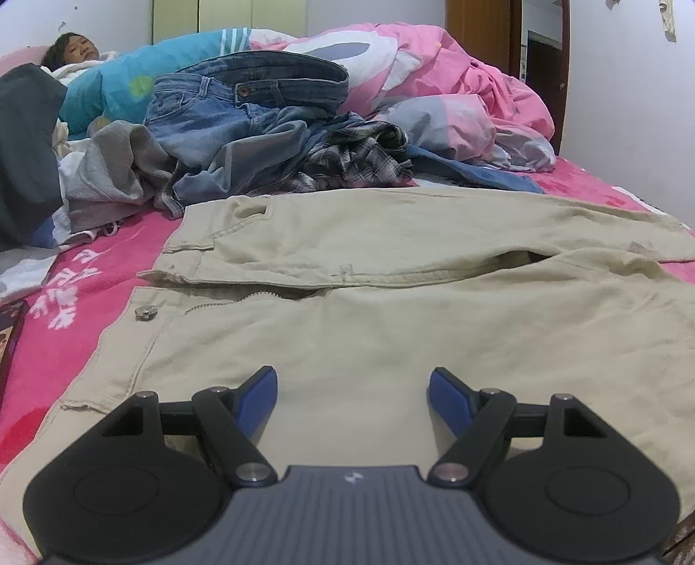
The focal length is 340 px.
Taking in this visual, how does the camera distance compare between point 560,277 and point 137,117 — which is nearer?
point 560,277

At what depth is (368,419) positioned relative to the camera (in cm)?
13.5

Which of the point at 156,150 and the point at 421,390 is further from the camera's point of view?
the point at 156,150

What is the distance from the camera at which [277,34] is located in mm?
666

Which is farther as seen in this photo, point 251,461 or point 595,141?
point 595,141

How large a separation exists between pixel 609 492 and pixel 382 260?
20.9 centimetres

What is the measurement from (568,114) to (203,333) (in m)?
2.495

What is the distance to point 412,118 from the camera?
0.584 meters

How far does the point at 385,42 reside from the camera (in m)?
0.613

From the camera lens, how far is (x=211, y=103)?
44.2cm

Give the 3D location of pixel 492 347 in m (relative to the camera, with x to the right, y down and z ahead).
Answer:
(0.078, 0.035, 0.168)

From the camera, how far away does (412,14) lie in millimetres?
1982

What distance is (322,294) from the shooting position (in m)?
0.216

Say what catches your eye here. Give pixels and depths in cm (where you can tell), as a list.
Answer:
- dark tablet (3, 348)
- plaid shirt (354, 159): 47.6 cm
- person (76, 50)

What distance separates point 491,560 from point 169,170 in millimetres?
517

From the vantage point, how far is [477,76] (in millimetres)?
859

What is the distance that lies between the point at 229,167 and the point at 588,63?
2.267 meters

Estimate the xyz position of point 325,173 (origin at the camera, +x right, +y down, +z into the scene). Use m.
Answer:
(-0.032, -0.160, 0.475)
